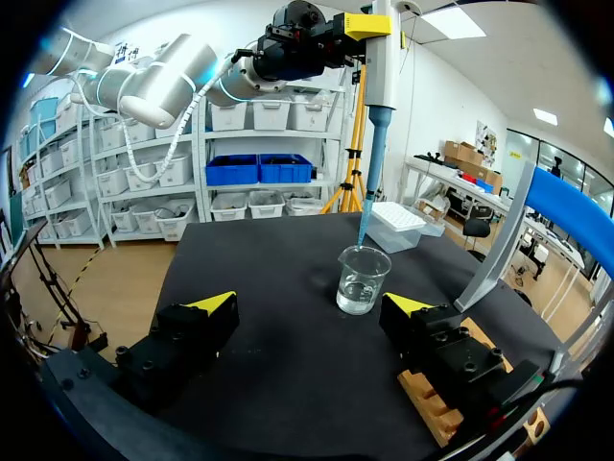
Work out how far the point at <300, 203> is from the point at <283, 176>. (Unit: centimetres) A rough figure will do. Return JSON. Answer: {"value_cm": 38}
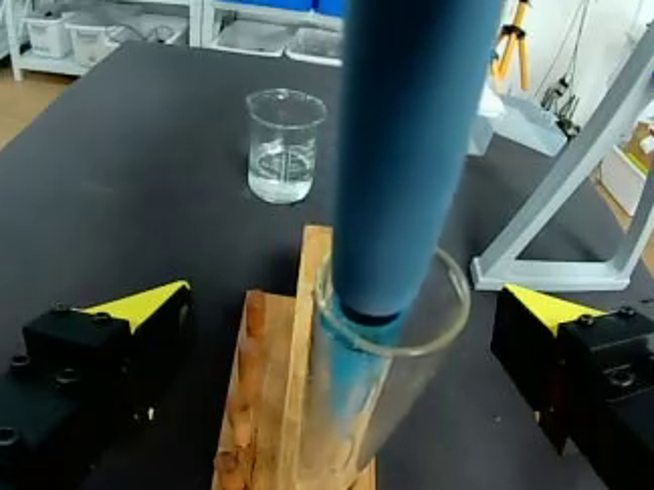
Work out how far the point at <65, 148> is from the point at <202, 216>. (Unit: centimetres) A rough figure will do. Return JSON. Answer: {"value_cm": 18}
